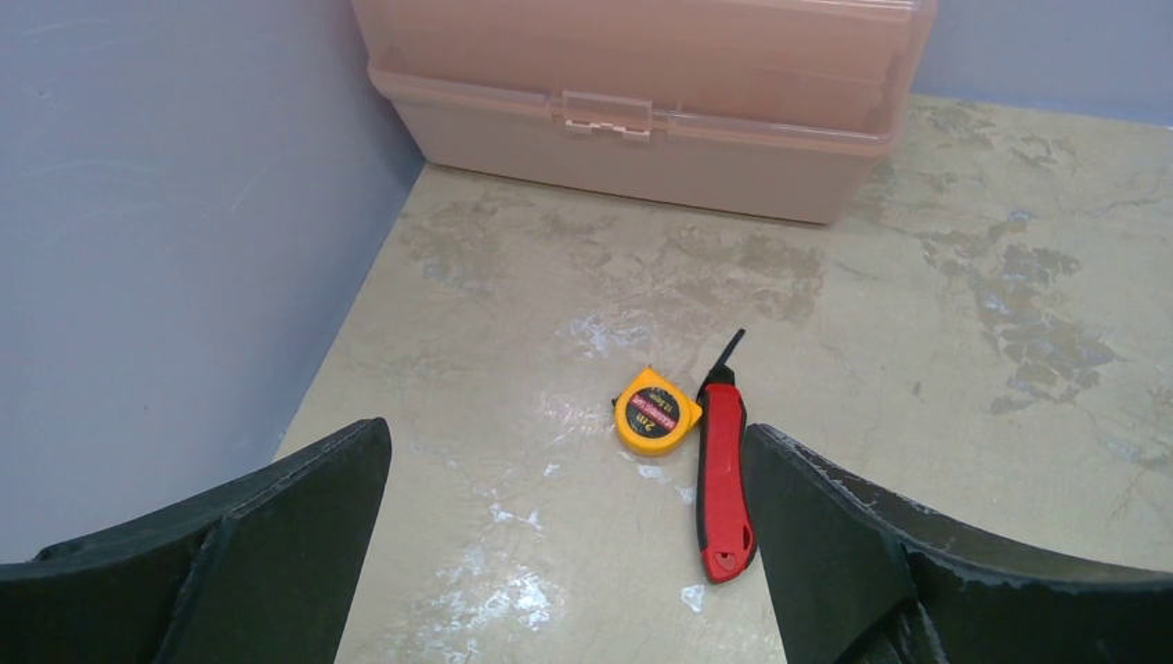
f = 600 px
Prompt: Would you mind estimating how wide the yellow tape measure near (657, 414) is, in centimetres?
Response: About 5.4 centimetres.

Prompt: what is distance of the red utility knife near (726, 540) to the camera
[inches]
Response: About 15.7 inches.

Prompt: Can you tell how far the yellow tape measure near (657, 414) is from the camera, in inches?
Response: About 17.5 inches.

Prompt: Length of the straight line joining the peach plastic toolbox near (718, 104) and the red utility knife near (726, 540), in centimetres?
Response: About 30.9 centimetres.

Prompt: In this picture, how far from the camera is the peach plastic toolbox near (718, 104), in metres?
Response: About 0.436 metres.

